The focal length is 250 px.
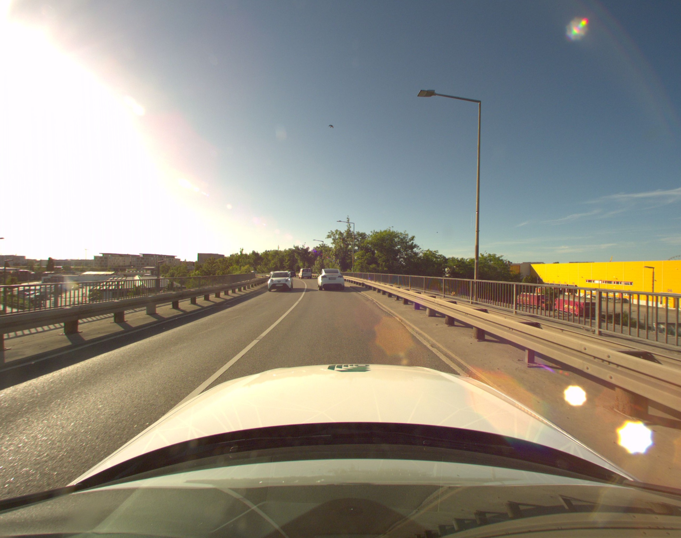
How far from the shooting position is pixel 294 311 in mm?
9708

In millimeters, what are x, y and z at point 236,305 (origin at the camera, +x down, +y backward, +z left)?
(1740, -11888, 5084)

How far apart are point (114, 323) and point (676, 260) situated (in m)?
118

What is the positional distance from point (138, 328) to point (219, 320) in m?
2.02

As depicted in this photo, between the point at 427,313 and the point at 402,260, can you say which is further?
the point at 402,260

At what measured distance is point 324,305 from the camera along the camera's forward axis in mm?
10915

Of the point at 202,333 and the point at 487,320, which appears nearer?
the point at 487,320

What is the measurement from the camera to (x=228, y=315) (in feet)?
29.1

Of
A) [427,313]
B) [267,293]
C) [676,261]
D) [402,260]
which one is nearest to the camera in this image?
[427,313]

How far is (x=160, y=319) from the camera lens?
8186 mm

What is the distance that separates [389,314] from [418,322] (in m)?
1.46

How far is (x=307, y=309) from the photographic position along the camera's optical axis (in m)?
10.00

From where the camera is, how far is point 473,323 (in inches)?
186

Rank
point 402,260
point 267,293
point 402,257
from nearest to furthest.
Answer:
1. point 267,293
2. point 402,257
3. point 402,260

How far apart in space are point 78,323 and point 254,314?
14.2ft

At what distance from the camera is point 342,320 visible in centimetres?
767

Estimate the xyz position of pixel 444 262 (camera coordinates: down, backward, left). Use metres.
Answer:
(-1.03, -52.33, -20.49)

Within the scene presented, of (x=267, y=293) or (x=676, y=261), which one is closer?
(x=267, y=293)

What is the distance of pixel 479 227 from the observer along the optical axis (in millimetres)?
10611

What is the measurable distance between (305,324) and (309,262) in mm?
58961

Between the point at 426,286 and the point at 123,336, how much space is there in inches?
540

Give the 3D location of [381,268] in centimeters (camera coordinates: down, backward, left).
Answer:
(11, -3690, -518)

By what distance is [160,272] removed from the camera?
3120cm
